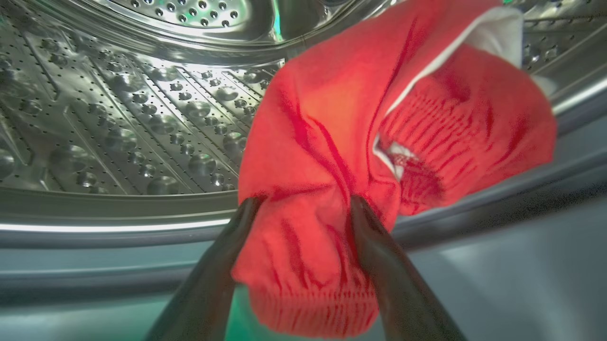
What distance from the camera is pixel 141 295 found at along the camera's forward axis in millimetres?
141

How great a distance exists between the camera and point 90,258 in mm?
143

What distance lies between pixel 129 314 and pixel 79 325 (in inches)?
0.99

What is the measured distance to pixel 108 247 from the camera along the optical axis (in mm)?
151

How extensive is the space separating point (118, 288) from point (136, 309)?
1.9 cm

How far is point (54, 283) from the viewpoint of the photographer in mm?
126

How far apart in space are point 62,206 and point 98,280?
0.219ft

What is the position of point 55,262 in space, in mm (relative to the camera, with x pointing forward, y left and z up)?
(132, 152, -60)

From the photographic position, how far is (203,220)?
17.8 centimetres

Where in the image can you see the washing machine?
[142,119]

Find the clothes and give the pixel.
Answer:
[332,119]

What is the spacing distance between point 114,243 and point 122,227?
0.47 inches

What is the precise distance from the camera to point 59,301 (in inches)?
4.82

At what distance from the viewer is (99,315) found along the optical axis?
0.13 meters

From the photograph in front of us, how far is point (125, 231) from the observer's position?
16.0 cm

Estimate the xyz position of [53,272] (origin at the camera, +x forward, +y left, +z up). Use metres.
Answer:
(0.129, 0.149, -0.064)
